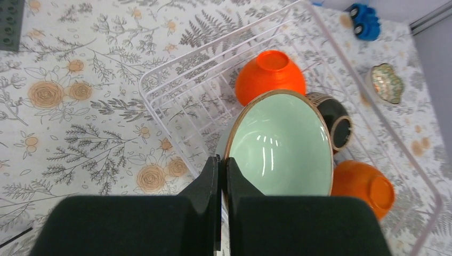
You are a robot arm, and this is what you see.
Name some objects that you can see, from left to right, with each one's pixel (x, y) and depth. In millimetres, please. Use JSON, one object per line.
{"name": "white wire dish rack", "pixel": [192, 96], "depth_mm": 381}
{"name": "orange bowl", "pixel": [271, 70], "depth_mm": 315}
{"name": "black patterned cup", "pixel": [338, 122], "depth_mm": 326}
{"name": "orange bowl", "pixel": [363, 181], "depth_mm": 372}
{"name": "blue toy", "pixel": [366, 26], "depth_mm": 541}
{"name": "small patterned bowl", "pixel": [382, 78], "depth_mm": 540}

